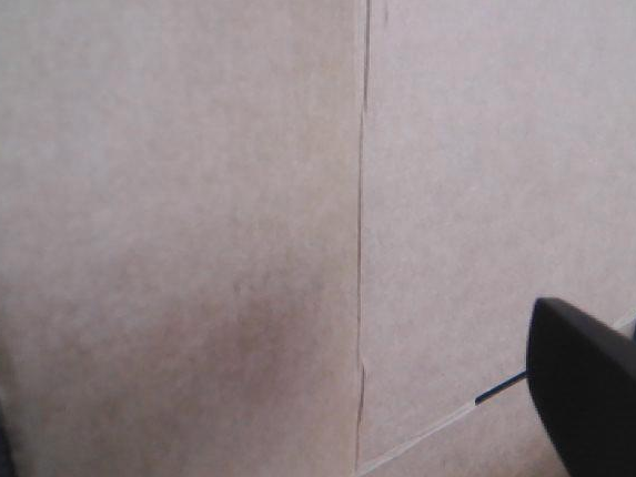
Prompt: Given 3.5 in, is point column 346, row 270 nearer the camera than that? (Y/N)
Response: N.

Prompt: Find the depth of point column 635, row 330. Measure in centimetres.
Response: 28.6 cm.

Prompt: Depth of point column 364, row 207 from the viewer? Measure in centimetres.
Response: 15.7 cm.

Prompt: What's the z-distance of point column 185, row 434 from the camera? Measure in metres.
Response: 0.146 m.

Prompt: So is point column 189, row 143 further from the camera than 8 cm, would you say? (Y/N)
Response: Y.

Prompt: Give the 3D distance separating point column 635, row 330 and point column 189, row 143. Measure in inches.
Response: 10.3 in.

